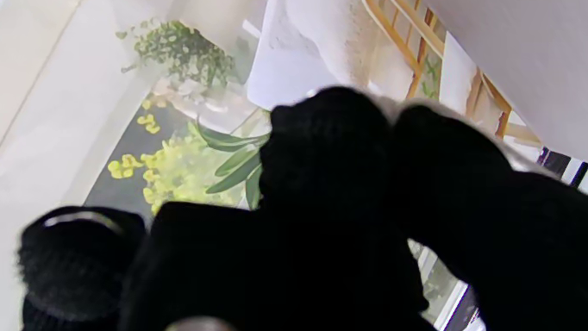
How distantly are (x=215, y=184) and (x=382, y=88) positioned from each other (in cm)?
26.9

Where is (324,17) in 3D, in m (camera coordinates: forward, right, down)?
(0.512, 0.032, -0.163)

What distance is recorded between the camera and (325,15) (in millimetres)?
511

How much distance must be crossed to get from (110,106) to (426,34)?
435 millimetres

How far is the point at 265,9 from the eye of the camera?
0.454 m

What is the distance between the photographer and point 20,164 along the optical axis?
0.345 m

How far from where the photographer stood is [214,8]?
41.4cm

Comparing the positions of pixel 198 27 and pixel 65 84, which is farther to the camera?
pixel 198 27

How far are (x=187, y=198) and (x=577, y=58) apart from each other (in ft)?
1.388

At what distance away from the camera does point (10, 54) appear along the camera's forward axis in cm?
31.0

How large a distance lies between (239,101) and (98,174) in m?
0.156

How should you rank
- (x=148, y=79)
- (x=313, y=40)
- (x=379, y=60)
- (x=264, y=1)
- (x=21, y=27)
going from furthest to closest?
(x=379, y=60) → (x=313, y=40) → (x=264, y=1) → (x=148, y=79) → (x=21, y=27)

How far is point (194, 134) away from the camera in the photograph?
0.456m

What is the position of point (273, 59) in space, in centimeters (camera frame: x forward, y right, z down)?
(48.3, -2.2, -11.1)

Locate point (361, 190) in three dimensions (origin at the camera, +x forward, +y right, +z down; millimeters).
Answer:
(87, 12, 4)

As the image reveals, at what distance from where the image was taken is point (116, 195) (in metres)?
0.419

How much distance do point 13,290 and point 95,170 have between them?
0.391 ft

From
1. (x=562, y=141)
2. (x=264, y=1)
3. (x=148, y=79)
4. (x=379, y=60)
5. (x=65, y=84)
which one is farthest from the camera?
(x=562, y=141)

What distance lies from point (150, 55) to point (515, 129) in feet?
2.297

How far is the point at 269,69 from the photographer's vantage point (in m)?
0.484

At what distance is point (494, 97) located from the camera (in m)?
0.754

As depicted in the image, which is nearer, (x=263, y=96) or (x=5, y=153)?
(x=5, y=153)

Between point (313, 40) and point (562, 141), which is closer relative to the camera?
point (313, 40)
